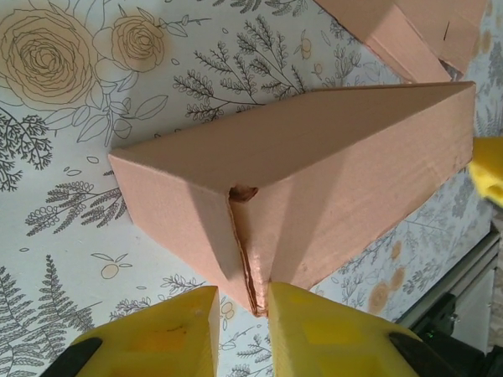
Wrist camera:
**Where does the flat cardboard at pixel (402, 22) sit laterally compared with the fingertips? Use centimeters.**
right: 13.7

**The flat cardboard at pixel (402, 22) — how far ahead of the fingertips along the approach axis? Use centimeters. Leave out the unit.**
23.5

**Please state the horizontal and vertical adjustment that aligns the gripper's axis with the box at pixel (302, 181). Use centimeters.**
right: 1.7 and up: 3.1

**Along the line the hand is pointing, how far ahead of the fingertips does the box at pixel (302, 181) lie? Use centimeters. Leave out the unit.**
1.6

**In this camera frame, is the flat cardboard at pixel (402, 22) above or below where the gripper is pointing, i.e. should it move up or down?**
up

